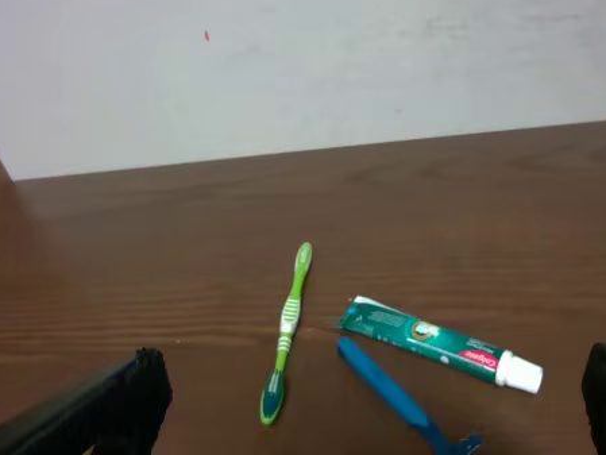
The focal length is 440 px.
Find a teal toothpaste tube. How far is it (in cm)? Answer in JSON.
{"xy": [371, 319], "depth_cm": 31.6}
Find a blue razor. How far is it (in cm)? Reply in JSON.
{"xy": [363, 365], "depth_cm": 28.1}
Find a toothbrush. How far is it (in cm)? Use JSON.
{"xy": [273, 392], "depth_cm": 27.5}
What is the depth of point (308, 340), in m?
0.32
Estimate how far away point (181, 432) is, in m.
0.27
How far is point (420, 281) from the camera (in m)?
0.36
